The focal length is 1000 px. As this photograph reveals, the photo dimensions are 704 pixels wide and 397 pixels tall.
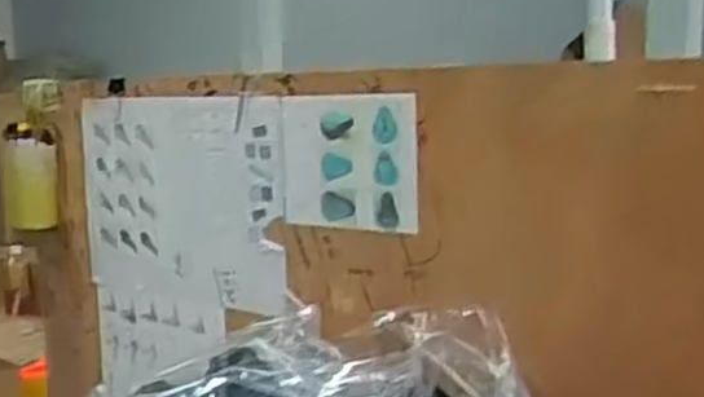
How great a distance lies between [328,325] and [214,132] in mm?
294

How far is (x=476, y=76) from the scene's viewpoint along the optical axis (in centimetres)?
107.9

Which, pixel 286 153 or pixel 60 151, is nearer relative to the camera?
pixel 286 153

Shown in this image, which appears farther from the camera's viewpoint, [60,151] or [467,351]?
[60,151]

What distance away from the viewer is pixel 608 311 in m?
1.11

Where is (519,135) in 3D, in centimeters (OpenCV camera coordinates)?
(17.7, -6.7, 109.4)

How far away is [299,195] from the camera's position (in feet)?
4.08

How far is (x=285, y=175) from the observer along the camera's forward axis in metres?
1.25

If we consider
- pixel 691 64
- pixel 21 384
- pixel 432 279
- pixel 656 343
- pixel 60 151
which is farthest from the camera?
pixel 21 384

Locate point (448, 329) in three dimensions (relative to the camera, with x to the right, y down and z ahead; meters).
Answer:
(0.097, 0.132, 1.014)

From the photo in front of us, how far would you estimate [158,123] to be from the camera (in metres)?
1.37

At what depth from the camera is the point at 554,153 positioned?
3.553 ft

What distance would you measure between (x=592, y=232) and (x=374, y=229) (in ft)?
0.82

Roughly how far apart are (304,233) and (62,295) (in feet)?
1.74

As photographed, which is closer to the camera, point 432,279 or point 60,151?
point 432,279

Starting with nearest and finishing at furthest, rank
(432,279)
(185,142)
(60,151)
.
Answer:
(432,279) < (185,142) < (60,151)

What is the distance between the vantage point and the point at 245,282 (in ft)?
4.38

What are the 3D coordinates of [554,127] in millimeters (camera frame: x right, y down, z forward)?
(210, -74, 1076)

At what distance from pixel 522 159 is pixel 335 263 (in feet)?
0.91

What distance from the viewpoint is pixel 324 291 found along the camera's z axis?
1271 mm

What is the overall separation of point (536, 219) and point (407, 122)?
0.18 m

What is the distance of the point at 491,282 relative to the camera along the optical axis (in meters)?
1.18

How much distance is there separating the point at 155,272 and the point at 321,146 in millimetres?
383
